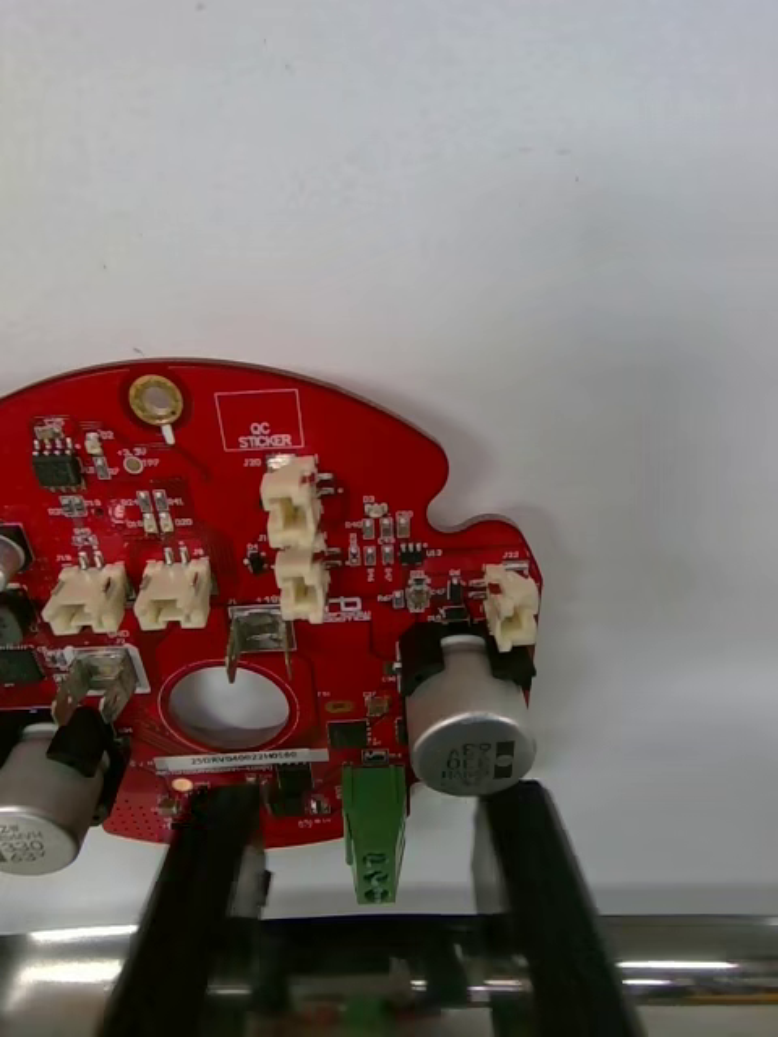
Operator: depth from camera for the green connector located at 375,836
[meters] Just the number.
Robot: 0.10
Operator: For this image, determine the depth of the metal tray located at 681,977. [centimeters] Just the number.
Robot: 12
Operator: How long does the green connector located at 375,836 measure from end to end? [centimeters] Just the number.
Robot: 2
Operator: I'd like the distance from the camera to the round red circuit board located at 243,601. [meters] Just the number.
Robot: 0.09
